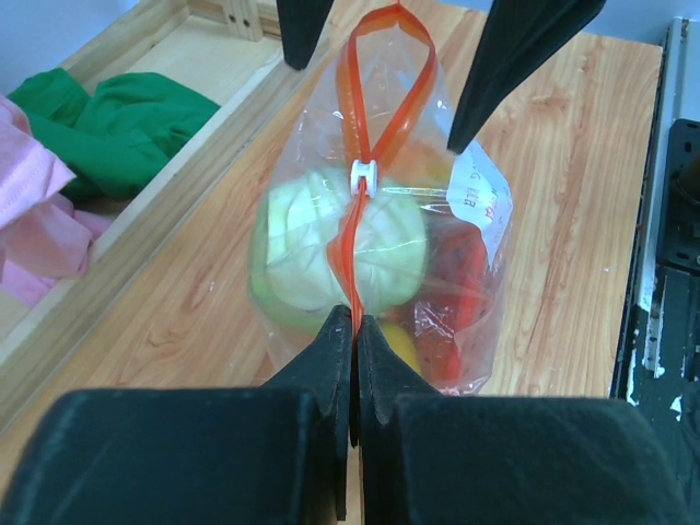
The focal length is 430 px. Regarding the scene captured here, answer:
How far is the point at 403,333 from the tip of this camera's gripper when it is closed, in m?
0.034

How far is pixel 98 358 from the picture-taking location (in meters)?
0.368

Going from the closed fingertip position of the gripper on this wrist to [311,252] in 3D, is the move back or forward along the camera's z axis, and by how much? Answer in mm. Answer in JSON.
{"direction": "forward", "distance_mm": 27}

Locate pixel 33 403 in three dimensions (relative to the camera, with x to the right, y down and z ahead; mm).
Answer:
(-269, 114, 351)

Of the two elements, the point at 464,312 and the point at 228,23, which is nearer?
the point at 464,312

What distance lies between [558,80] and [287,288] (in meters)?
0.502

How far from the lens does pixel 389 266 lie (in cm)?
16.8

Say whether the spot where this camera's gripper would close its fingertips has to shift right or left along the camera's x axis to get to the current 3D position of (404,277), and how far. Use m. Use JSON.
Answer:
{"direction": "right", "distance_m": 0.020}

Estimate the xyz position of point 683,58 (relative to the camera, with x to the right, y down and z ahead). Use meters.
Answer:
(0.412, -0.263, 0.534)

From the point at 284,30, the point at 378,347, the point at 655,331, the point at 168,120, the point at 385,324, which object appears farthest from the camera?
the point at 168,120

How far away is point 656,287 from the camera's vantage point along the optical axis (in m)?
0.382

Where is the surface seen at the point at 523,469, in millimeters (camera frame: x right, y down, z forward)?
(12, 15, 30)

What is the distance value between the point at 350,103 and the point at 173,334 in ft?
0.902

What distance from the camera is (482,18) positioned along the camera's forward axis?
0.591 m

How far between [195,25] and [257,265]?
558 mm

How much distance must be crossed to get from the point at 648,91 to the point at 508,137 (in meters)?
0.195

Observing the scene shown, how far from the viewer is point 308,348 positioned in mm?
105

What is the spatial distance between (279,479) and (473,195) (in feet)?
0.553

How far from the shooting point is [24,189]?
199 mm

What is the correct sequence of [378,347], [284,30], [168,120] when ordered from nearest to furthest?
[378,347] < [284,30] < [168,120]

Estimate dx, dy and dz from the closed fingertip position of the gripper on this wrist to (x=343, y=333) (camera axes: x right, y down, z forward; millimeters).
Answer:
(-3, 0, -31)

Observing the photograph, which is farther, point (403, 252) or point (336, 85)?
point (336, 85)

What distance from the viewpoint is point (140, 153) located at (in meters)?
0.413

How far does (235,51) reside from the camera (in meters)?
0.564

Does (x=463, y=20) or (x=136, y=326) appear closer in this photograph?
(x=136, y=326)

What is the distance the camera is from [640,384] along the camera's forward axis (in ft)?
1.119

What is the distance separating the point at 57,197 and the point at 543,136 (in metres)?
0.498
